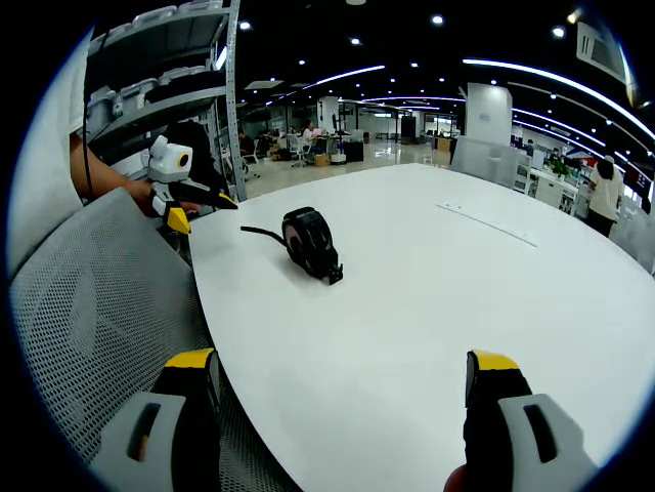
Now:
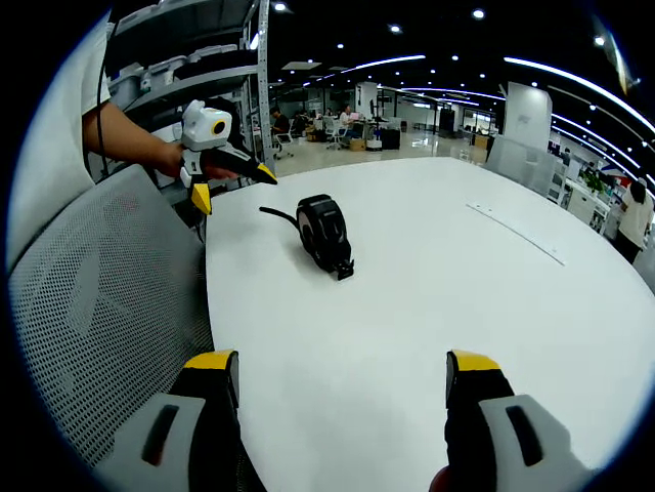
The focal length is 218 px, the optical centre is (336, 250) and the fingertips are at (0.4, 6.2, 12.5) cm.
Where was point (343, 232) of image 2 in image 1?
[329, 240]
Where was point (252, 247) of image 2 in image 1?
[238, 263]
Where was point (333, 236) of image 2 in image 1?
[321, 244]
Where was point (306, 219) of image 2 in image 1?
[294, 231]
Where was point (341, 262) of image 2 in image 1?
[330, 268]
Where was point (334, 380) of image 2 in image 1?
[333, 384]
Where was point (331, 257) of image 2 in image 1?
[321, 264]
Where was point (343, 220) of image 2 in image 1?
[328, 229]
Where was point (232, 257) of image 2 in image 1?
[221, 274]
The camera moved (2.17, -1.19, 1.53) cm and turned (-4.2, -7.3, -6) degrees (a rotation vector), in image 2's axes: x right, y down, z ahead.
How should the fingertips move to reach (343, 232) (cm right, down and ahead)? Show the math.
In image 1: (329, 240)
Lens distortion: small
Corrected for the turn = (329, 240) rotated by (4.2, 7.3, 6) degrees = (359, 225)
Shift in x = 359 - 343 = 16 px
Pixels from centre = 359 - 336 = 23 px
Depth = (focal length · move right - pixels from centre · move ahead) / shift = (218 · 2.17 - 23 · 1.53) / 16 = (473.06 - 35.19) / 16 = 437.87 / 16 = 27.4 cm
Right of the camera = (x - centre x) · depth / focal length = (343 - 336) · 27.4 / 218 = 0.9 cm
Down from the camera = (y - centre y) · depth / focal length = (232 - 250) · 27.4 / 218 = -2.3 cm
From the fingertips = (right, down, depth) - fingertips = (0.9, -2.3, 27.4) - (0.4, 6.2, 12.5) = (0.5, -8.5, 14.9) cm
Between the fingers? no
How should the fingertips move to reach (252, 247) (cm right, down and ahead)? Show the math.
In image 1: (238, 263)
Lens distortion: too large to triangulate
Depth by eye ≈ 34.2 cm
Right of the camera ≈ -13.9 cm
Down from the camera ≈ -0.5 cm
From the fingertips = (right, down, depth) - fingertips = (-13.9, -0.5, 34.2) - (0.4, 6.2, 12.5) = (-14.3, -6.7, 21.7) cm
Between the fingers? no
